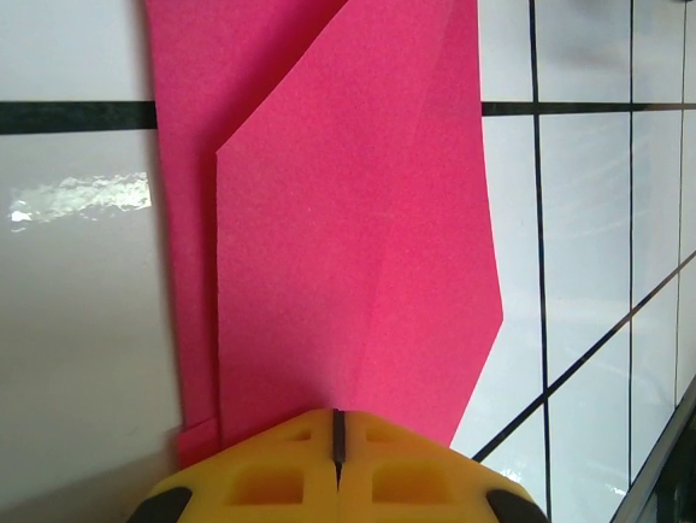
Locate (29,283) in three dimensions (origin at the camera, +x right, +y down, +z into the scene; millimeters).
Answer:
(-41, 3, 59)

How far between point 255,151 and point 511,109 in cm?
9.4

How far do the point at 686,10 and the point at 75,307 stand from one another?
0.352 metres

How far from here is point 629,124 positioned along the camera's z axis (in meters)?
0.222

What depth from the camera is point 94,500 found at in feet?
0.218

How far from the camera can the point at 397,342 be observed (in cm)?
11.2

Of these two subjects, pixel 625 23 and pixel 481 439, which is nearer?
pixel 481 439

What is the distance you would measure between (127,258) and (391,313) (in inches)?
2.39

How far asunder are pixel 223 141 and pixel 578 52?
0.155 m

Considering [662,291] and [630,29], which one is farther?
[662,291]

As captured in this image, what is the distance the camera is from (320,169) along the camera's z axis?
0.296 feet

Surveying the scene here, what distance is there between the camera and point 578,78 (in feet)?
0.583

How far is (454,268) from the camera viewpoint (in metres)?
0.127

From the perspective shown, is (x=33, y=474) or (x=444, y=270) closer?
(x=33, y=474)

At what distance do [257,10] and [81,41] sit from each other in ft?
0.099

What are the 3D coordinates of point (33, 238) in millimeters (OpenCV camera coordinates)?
(-40, -3, 59)

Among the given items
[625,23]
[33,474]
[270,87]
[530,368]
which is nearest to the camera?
[33,474]

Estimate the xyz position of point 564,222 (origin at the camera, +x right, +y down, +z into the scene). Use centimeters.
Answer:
(7.9, -1.4, 17.7)

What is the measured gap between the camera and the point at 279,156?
3.30 inches

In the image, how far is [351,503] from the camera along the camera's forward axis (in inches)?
2.41

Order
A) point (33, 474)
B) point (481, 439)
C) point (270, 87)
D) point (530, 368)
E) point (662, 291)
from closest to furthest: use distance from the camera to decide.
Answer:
point (33, 474) → point (270, 87) → point (481, 439) → point (530, 368) → point (662, 291)

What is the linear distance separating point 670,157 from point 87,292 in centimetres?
31.5

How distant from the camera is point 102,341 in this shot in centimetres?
6.6
